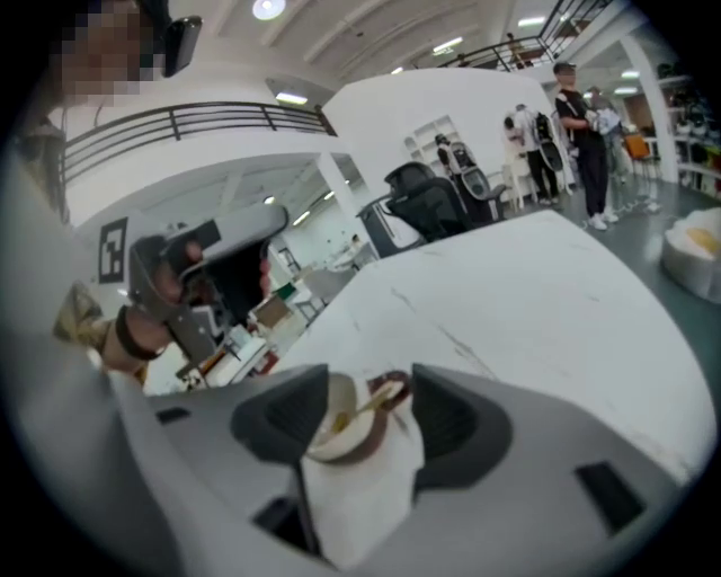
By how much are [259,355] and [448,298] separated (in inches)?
71.23

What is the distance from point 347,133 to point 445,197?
3.429 meters

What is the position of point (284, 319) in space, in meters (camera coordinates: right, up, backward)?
(-2.212, -0.958, -4.262)

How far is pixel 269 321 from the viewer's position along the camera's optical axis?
12.894 ft

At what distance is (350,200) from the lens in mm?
2769

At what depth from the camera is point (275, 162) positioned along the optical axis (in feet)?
6.565

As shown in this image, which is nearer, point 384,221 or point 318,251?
point 384,221

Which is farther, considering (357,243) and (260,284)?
(357,243)

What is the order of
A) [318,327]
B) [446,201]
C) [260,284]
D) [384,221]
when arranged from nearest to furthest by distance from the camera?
[260,284] < [318,327] < [446,201] < [384,221]

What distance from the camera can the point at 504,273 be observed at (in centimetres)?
25.9

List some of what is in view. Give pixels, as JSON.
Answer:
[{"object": "cream round cup", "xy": [341, 437]}]

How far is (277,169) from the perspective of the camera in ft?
8.509

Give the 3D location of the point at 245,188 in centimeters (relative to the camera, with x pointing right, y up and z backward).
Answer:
(-221.5, 174.6, -246.0)

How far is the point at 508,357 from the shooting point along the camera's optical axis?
14.6 centimetres

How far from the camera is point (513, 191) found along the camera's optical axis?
189.7 centimetres

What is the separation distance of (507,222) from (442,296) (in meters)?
0.352

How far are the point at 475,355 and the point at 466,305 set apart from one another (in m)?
0.097

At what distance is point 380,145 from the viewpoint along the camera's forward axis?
8.758 ft
